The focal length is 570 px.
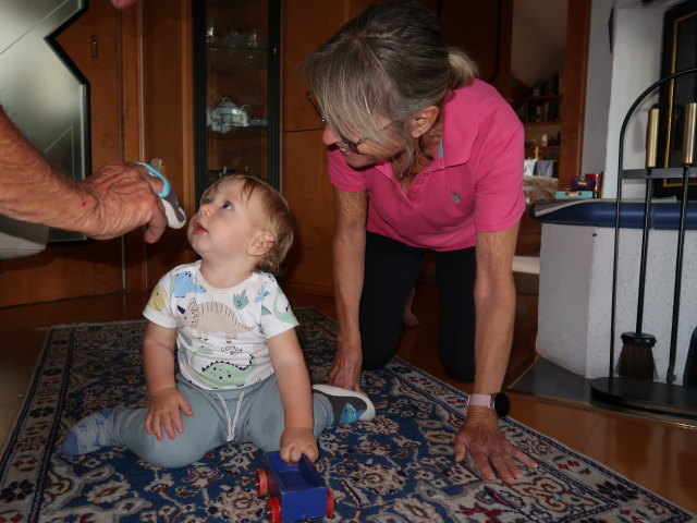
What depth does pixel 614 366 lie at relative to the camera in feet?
5.16

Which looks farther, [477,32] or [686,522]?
[477,32]

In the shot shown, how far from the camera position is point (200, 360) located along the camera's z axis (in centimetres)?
105

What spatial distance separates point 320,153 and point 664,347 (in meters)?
1.70

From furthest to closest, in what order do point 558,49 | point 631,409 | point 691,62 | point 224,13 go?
point 558,49
point 224,13
point 691,62
point 631,409

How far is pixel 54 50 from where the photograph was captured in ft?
7.94

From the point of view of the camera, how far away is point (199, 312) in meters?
1.02

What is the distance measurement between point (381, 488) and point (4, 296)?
6.81ft

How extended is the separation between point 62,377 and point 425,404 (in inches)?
36.7

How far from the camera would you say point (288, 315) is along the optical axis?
1.01 meters

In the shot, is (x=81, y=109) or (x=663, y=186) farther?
(x=81, y=109)

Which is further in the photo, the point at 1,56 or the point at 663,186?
the point at 1,56

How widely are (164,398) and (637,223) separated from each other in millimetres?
1238

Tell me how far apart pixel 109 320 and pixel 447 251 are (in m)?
1.38

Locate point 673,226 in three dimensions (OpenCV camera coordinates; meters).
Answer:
(0.83, -0.09, 1.44)

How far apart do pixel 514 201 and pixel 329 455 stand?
60 cm

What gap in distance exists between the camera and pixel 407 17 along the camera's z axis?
90cm

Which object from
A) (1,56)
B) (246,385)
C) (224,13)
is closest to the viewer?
(246,385)

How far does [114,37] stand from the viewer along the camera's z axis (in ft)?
8.72

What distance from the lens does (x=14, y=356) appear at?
166cm

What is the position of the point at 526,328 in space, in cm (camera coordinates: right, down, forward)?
(71, 27, 227)

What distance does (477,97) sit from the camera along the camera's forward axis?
1114mm

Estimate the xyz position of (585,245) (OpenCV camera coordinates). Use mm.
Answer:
(667, -44, 1598)
